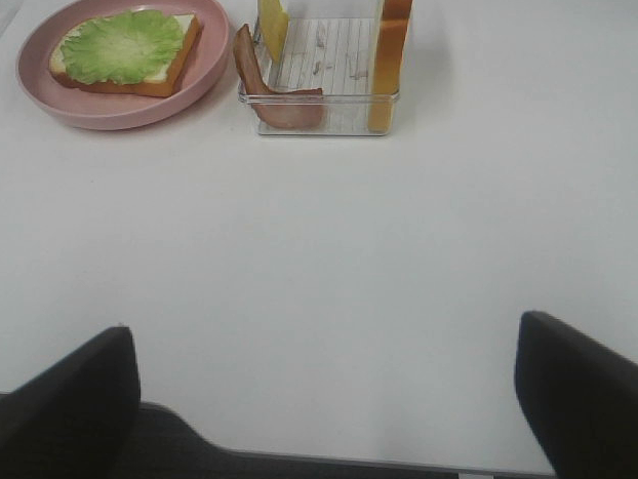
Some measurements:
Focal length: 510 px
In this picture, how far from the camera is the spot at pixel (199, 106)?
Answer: I'd estimate 476 mm.
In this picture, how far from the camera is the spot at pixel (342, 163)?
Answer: I'd estimate 426 mm.
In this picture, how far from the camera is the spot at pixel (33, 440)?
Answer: I'd estimate 80 mm.
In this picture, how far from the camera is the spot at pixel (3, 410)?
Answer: I'd estimate 84 mm.
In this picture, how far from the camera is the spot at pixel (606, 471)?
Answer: I'd estimate 90 mm.
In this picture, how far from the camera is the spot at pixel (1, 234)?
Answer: I'd estimate 410 mm.
